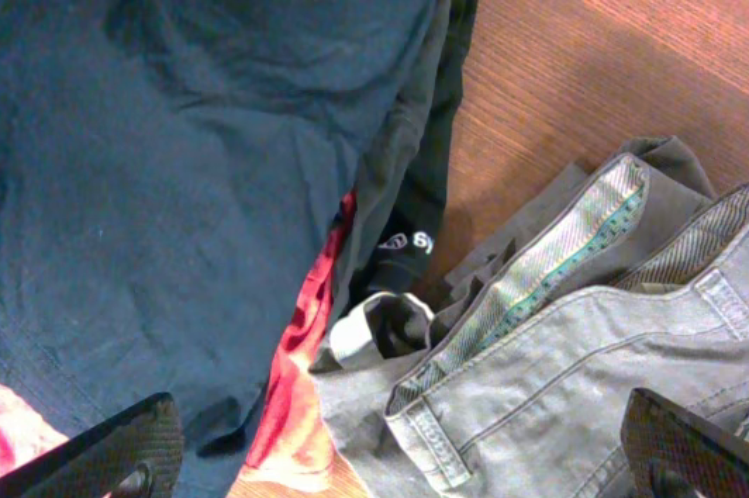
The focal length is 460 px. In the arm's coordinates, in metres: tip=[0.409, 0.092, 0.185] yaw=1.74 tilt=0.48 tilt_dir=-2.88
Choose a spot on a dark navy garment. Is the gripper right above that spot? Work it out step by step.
Dark navy garment: at (171, 120)
Where the gripper would land: (417, 318)
Gap right in the image ≈ -0.124 m
Gap up in the image ≈ 0.102 m
Image right, in the arm's axes = (cos(yaw), sin(yaw)) = (cos(1.74), sin(1.74)) = (-0.168, 0.986)
Image up, in the arm's axes = (-sin(yaw), cos(yaw)) = (-0.986, -0.168)
Move = gap right × image right + gap up × image up = -0.124 × (-0.168, 0.986) + 0.102 × (-0.986, -0.168) = (-0.080, -0.139) m
New position = tip + move = (0.409, 0.092) + (-0.080, -0.139) = (0.329, -0.047) m
Length of the move = √((-0.080)² + (-0.139)²) = 0.160 m
Lined up (within 0.02 m)? 0.160 ≥ 0.02, so no
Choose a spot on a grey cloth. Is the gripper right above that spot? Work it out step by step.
Grey cloth: at (552, 455)
Where the gripper would land: (417, 318)
Gap right in the image ≈ 0.080 m
Gap up in the image ≈ -0.080 m
Image right, in the arm's axes = (cos(yaw), sin(yaw)) = (cos(1.74), sin(1.74)) = (-0.168, 0.986)
Image up, in the arm's axes = (-sin(yaw), cos(yaw)) = (-0.986, -0.168)
Move = gap right × image right + gap up × image up = 0.080 × (-0.168, 0.986) + (-0.080) × (-0.986, -0.168) = (0.065, 0.092) m
New position = tip + move = (0.409, 0.092) + (0.065, 0.092) = (0.474, 0.184) m
Length of the move = √(0.065² + 0.092²) = 0.113 m
Lined up (within 0.02 m)? 0.113 ≥ 0.02, so no
